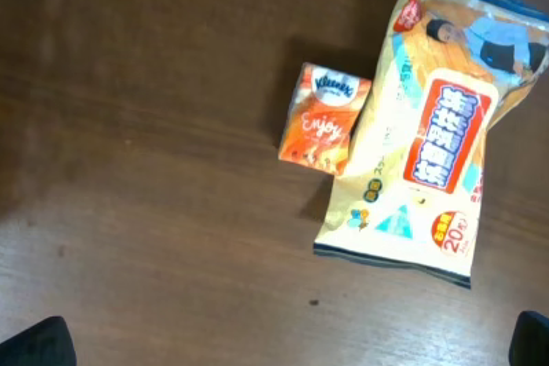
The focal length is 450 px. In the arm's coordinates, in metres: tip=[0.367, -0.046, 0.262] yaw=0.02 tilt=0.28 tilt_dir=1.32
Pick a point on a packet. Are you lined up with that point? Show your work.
Packet: at (474, 44)
Where the gripper would land: (269, 159)
Gap right in the image ≈ 0.139 m
Gap up in the image ≈ 0.087 m
Image right, in the arm's axes = (cos(yaw), sin(yaw)) = (cos(0.02), sin(0.02)) = (1.000, 0.020)
Image up, in the arm's axes = (-sin(yaw), cos(yaw)) = (-0.020, 1.000)
Move = gap right × image right + gap up × image up = 0.139 × (1.000, 0.020) + 0.087 × (-0.020, 1.000) = (0.137, 0.090) m
Target = tip + move = (0.367, -0.046) + (0.137, 0.090) = (0.504, 0.044) m
Distance to move = √(0.137² + 0.090²) = 0.164 m
Lined up (within 0.02 m)? 0.164 ≥ 0.02, so no
